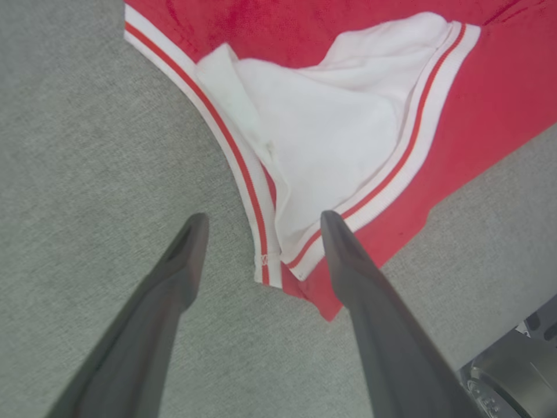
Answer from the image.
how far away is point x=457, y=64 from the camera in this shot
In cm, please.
Looks like 16.1cm.

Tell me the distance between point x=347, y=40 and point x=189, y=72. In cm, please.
Just about 9.0cm.

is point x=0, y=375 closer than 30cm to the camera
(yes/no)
yes

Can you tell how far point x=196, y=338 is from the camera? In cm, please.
That's 17.0cm.

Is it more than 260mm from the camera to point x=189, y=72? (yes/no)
no

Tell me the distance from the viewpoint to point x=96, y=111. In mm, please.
Maybe 150mm.

